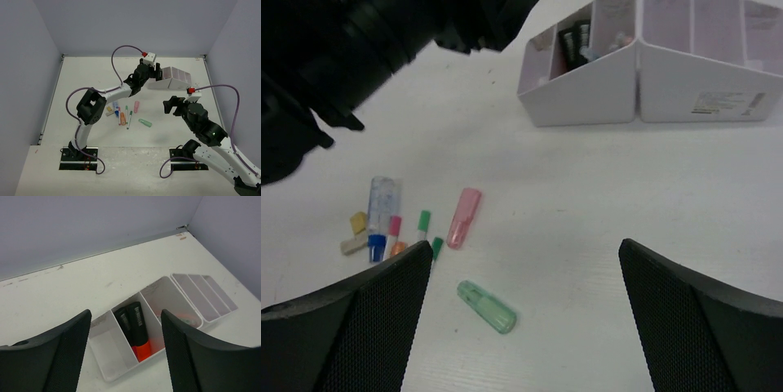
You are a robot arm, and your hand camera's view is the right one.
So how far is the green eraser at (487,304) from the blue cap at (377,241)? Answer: That's roughly 187mm.
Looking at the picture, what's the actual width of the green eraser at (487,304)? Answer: My estimate is 28mm.
